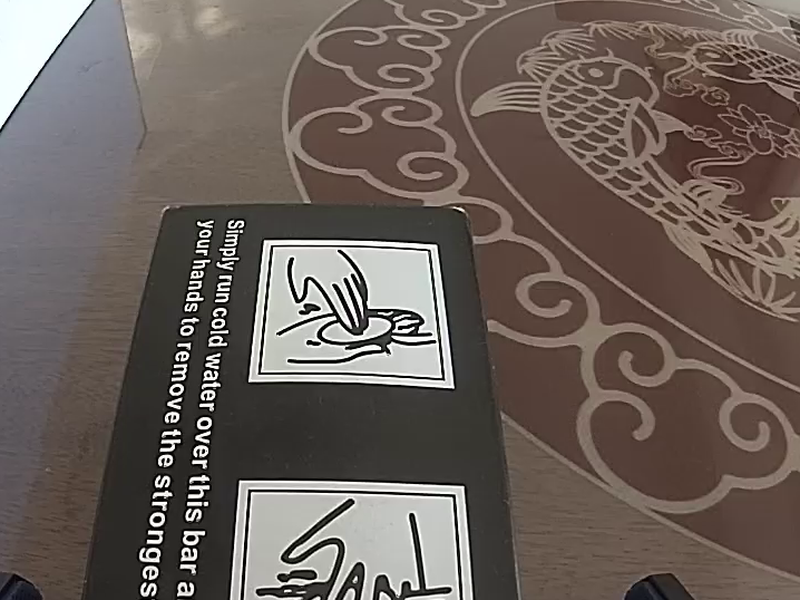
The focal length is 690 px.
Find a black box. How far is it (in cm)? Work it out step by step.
Location: (308, 505)
Opposite edges: (100, 499), (508, 515)
Span in the image = √((508 - 100)² + (515 - 499)²) = 408 px
True span ≈ 5.5 cm
Depth = focal length · true span / span in the image = 690 · 5.5 / 408 = 9.3 cm
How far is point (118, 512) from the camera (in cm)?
8.8
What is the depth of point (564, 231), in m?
0.169
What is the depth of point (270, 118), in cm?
19.8
